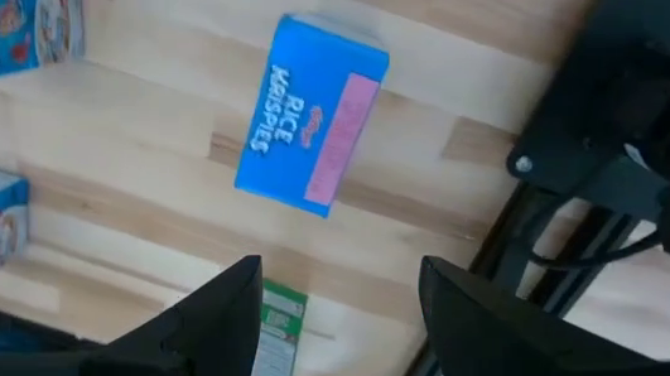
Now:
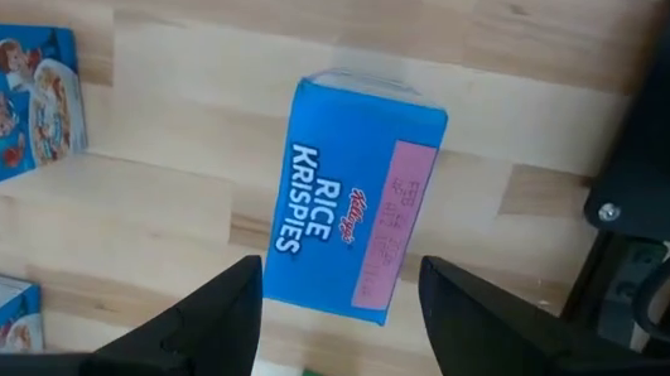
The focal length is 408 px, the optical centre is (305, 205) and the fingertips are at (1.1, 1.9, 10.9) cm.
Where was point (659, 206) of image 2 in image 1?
[563, 164]
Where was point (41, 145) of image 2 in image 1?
[44, 46]
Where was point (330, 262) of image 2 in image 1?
[290, 162]
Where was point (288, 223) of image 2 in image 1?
[261, 128]
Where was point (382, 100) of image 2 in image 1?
[344, 39]
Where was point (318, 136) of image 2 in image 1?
[292, 61]
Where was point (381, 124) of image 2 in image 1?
[340, 57]
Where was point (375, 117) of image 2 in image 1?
[336, 49]
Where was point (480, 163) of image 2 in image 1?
[428, 110]
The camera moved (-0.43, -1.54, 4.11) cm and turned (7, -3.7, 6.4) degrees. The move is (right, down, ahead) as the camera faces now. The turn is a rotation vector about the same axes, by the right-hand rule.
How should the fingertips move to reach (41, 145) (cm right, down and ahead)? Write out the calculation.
Same point in image 1: (44, 46)
Lens distortion: small
Without the rotation = (44, 46) rotated by (-7, 3.7, -6.4) degrees = (76, 132)
Disparity in x = 76 - 41 = 35 px
Pixels from centre = 76 - 305 = -229 px
Depth = (focal length × move right - pixels from centre × move ahead) / disparity = (408 × (-0.43) - (-229) × 4.11) / 35 = (-175.44 - (-941.19)) / 35 = 765.75 / 35 = 21.9 cm
Right of the camera ≈ -14.4 cm
Down from the camera ≈ -3.3 cm
From the fingertips = (right, down, depth) - fingertips = (-14.4, -3.3, 21.9) - (1.1, 1.9, 10.9) = (-15.5, -5.2, 11.0) cm
Between the fingers? no
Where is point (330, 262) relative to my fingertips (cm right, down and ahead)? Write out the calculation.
Same point in image 1: (290, 162)
Lens distortion: small
Without the rotation = (290, 162) rotated by (-7, 3.7, -6.4) degrees = (314, 212)
Disparity in y = 212 - 262 = -50 px
Pixels from centre = 212 - 205 = 7 px
Depth = (focal length × move down - pixels from centre × move ahead) / disparity = (408 × (-1.54) - 7 × 4.11) / (-50) = (-628.32 - 28.77) / (-50) = -657.09 / (-50) = 13.1 cm
Right of the camera = (x - centre x) × depth / focal length = (330 - 305) × 13.1 / 408 = 0.8 cm
Down from the camera = (y - centre y) × depth / focal length = (262 - 205) × 13.1 / 408 = 1.8 cm
From the fingertips = (right, down, depth) - fingertips = (0.8, 1.8, 13.1) - (1.1, 1.9, 10.9) = (-0.3, -0.1, 2.2) cm
Between the fingers? no
